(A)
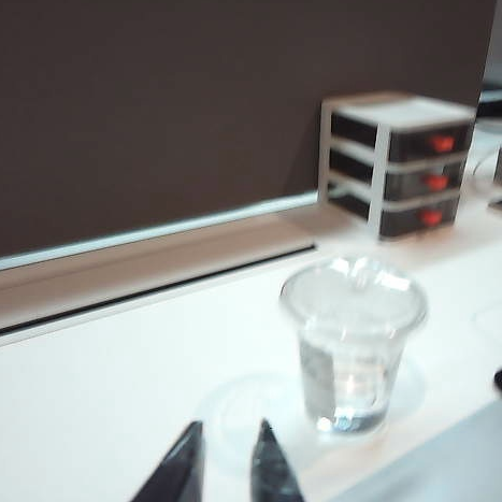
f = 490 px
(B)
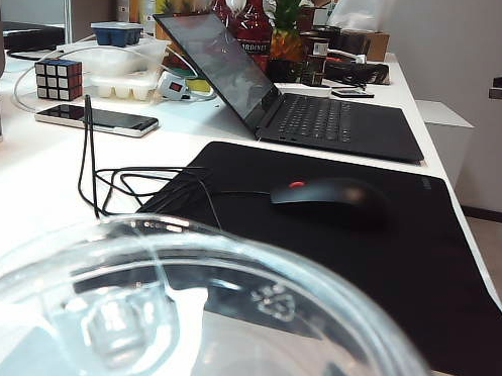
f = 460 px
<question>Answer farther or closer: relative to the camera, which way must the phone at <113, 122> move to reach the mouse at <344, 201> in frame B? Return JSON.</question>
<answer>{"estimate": "closer"}</answer>
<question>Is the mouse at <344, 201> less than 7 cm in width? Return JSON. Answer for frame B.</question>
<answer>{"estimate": true}</answer>
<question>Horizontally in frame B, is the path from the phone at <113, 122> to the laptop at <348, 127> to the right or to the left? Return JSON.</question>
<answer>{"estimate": "right"}</answer>
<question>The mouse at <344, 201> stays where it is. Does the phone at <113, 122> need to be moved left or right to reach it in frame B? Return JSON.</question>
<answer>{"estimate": "right"}</answer>
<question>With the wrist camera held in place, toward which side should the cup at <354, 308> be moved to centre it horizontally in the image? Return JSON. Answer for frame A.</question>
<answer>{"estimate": "left"}</answer>
